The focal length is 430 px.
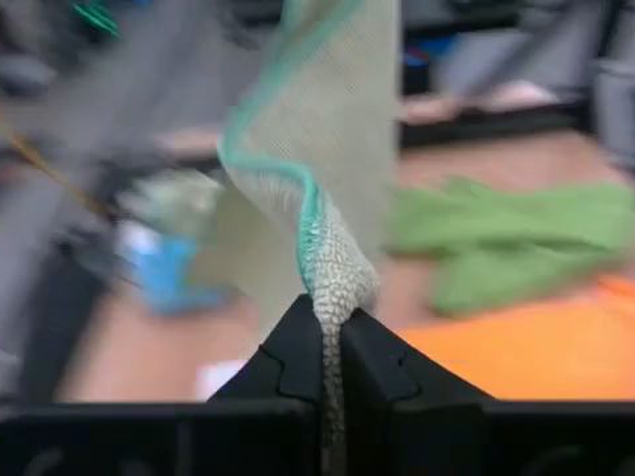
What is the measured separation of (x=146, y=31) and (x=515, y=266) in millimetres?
4508

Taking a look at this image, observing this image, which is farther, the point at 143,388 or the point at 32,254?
the point at 32,254

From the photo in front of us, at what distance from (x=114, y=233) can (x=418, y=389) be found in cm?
68.0

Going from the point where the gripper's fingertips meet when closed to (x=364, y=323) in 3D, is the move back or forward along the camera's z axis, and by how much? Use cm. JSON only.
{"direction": "back", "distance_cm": 2.3}

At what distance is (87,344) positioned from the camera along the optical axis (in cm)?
50.9

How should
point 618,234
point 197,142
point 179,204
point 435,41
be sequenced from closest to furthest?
point 618,234 → point 179,204 → point 197,142 → point 435,41

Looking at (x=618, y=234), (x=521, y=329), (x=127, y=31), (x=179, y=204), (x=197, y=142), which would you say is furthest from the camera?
(x=127, y=31)

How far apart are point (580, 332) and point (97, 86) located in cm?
392.4

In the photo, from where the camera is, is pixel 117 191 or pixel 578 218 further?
pixel 117 191

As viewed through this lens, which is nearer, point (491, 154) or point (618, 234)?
point (618, 234)

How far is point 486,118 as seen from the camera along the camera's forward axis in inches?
29.14

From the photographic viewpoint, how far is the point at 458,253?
0.539m

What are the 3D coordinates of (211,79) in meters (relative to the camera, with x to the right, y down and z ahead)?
(-0.812, -1.197, 3.190)

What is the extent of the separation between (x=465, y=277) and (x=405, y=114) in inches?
16.09

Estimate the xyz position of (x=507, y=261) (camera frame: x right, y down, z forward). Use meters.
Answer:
(0.222, 0.027, 0.521)

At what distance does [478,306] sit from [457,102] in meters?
0.457

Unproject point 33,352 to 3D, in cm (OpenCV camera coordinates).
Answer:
(-35.8, 14.4, 50.7)

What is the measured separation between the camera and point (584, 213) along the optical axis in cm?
55.2

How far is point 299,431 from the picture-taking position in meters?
0.035

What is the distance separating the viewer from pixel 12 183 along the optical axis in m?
2.625

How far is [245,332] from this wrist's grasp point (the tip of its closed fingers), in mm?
411

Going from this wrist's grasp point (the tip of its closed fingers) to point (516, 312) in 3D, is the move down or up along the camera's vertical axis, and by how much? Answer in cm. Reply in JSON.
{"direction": "down", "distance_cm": 6.0}

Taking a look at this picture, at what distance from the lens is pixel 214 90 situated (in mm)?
3031

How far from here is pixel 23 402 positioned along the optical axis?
45.4 cm

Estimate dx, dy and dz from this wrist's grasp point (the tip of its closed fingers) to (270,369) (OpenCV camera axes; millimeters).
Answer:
(-9, 1, -43)

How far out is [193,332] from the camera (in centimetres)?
50.9

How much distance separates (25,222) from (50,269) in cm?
206.2
